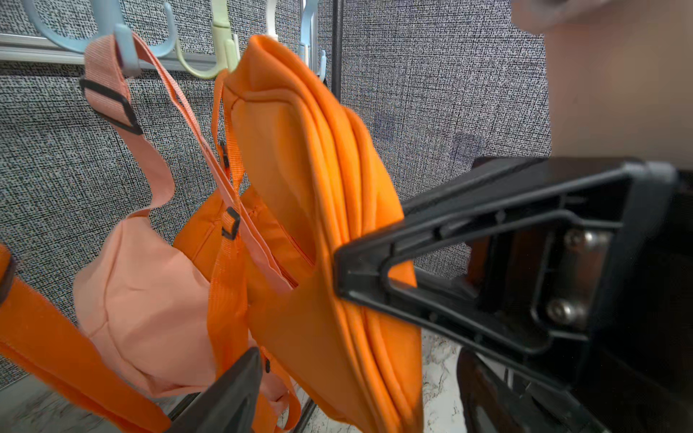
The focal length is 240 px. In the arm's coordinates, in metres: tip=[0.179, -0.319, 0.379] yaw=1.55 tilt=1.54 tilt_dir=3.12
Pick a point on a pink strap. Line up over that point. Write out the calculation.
Pink strap: at (102, 66)
Spot straight below the gripper: (354, 357)
Gap right in the picture ~ -0.150 m
Gap up in the picture ~ 0.099 m
Picture right, in the arm's axes = (cos(yaw), sin(yaw)) = (cos(1.55), sin(1.55)) = (0.021, 1.000)
Picture up, in the arm's axes = (-sin(yaw), cos(yaw)) = (-1.000, 0.021)
Move = gap right * picture right + gap up * picture up = -0.150 * (0.021, 1.000) + 0.099 * (-1.000, 0.021) = (-0.102, -0.148) m
Target = tip + move = (0.179, -0.319) + (-0.102, -0.148) = (0.077, -0.467) m
Length of the move = sqrt((-0.102)**2 + (-0.148)**2) = 0.180 m
Lined up to begin with (within 0.02 m)? 0.180 >= 0.02, so no
